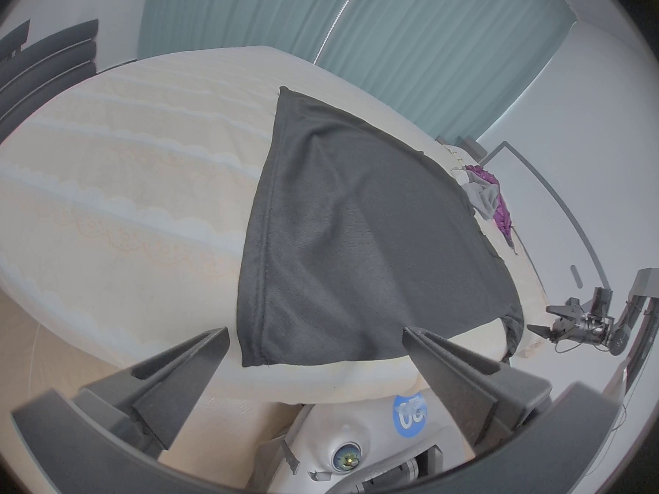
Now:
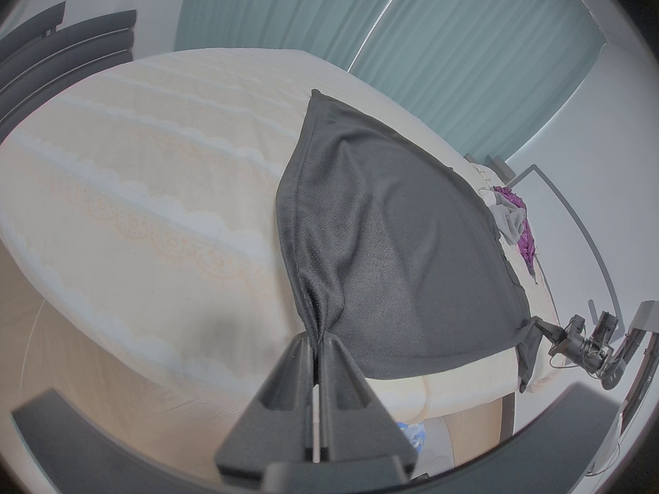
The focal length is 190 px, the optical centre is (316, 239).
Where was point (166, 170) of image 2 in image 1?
[148, 182]
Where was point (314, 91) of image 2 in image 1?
[282, 88]
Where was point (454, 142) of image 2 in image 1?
[424, 126]
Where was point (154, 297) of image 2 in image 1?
[155, 303]
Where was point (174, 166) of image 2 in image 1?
[156, 178]
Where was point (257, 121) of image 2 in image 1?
[230, 124]
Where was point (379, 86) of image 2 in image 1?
[347, 76]
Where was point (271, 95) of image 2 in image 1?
[240, 96]
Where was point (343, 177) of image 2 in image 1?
[317, 171]
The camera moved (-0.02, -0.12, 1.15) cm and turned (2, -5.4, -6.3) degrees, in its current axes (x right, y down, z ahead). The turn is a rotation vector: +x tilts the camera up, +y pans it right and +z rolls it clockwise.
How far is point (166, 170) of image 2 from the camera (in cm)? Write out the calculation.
Match in image 1: (148, 182)
Lens distortion: too large to triangulate
Depth: about 10.9 cm
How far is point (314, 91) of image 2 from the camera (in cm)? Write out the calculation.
Match in image 1: (282, 88)
Lens distortion: too large to triangulate
Depth: about 31.1 cm
